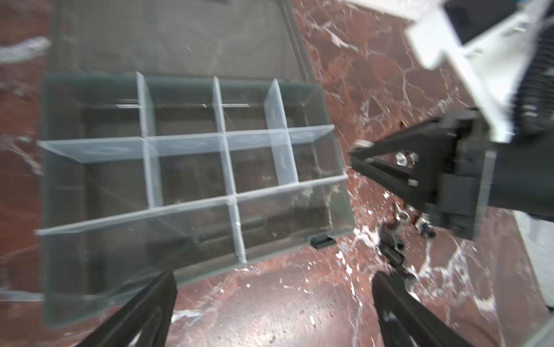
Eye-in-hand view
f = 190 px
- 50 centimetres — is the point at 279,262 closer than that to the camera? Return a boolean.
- True
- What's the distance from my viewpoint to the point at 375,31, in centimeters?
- 43.5 centimetres.
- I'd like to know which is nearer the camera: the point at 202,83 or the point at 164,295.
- The point at 164,295.
